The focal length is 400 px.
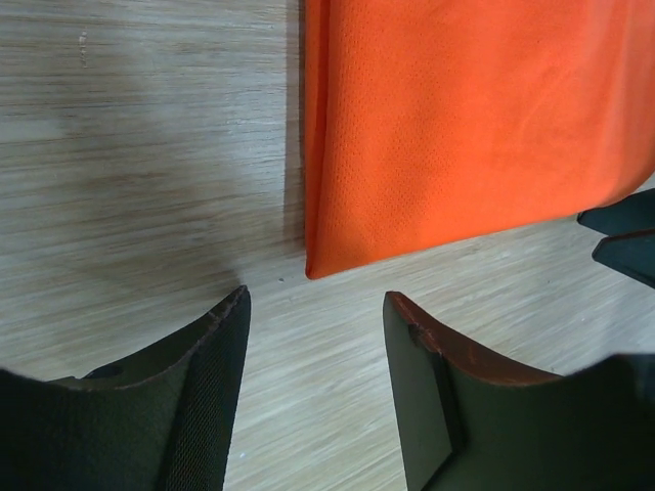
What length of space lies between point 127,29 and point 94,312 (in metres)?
0.083

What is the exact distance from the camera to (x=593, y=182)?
19.9 centimetres

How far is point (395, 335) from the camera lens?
0.404 ft

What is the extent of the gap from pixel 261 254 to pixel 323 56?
7.0cm

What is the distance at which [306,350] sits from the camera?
0.599ft

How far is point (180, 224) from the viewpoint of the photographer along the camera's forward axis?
0.421 ft

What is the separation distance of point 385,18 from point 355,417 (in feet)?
0.646

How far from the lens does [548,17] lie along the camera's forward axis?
0.480 ft

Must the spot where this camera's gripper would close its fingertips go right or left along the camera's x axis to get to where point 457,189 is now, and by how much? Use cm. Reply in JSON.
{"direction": "right", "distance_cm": 5.4}

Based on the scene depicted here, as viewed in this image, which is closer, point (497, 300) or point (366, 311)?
point (366, 311)

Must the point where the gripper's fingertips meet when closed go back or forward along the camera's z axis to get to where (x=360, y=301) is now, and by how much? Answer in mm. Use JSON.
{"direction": "forward", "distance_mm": 39}

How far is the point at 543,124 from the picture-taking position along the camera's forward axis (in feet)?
0.549

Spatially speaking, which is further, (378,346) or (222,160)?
(378,346)

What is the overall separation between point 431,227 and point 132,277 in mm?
109

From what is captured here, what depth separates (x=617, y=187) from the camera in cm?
21.4

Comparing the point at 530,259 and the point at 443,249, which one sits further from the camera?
the point at 530,259

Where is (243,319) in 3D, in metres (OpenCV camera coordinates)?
(-0.028, 0.024, 0.132)

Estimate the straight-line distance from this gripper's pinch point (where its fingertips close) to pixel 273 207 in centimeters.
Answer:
3.7

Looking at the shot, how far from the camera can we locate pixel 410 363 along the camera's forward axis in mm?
103

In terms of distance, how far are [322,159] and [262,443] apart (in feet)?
0.462

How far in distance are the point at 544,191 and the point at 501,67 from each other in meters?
0.067

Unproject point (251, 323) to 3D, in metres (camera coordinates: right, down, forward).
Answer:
(-0.031, 0.030, 0.159)

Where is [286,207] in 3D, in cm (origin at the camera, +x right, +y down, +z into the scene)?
(-1.5, -1.5, 14.6)

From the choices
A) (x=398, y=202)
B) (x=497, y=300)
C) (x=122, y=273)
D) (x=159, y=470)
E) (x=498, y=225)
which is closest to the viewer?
(x=159, y=470)

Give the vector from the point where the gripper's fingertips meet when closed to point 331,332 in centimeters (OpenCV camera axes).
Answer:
(0.5, 2.1, 3.7)

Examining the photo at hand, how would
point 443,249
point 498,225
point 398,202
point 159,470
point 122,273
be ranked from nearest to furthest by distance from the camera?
point 159,470 < point 122,273 < point 398,202 < point 498,225 < point 443,249

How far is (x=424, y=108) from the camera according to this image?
136 mm
